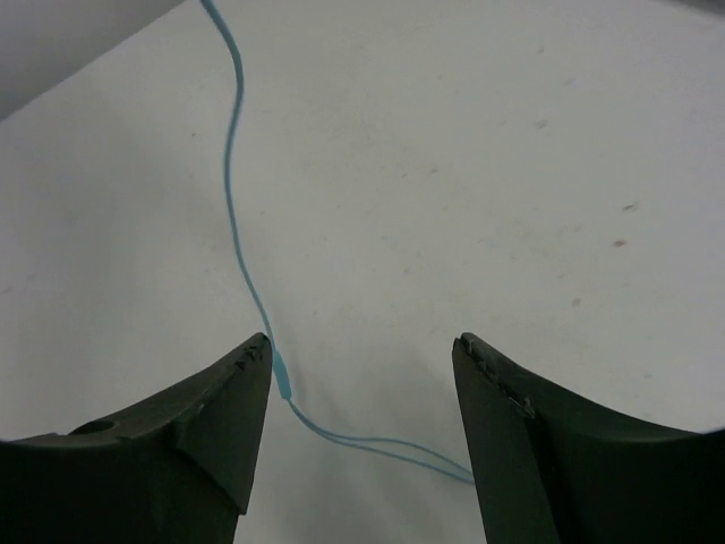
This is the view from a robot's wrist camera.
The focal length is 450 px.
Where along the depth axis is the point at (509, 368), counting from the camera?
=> Roughly 4.2 inches from the viewpoint.
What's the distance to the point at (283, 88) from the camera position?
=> 16.2 inches or so.
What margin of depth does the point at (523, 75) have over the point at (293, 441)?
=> About 3.7 inches further away.
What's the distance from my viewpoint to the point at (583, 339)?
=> Estimated at 9.2 inches.
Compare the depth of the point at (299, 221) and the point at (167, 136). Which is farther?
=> That would be the point at (167, 136).
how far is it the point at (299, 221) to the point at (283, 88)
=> I get 6.3 inches.
